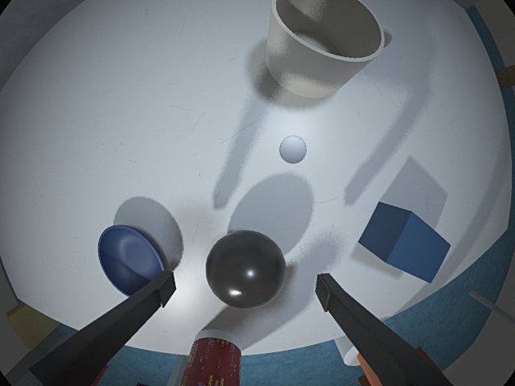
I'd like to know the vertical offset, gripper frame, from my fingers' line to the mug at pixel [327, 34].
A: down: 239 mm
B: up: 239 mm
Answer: B
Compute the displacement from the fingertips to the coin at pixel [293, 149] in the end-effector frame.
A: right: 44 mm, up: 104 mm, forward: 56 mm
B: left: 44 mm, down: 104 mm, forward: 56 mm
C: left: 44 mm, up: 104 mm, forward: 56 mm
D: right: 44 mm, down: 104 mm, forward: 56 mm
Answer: A
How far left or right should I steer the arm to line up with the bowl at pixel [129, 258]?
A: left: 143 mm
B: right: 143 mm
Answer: A
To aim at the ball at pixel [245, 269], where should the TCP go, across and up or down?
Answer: right: 2 mm, up: 17 mm
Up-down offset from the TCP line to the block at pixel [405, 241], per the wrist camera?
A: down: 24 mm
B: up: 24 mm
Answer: B
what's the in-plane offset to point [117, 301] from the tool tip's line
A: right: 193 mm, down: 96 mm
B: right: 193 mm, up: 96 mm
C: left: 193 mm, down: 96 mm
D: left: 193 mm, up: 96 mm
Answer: C
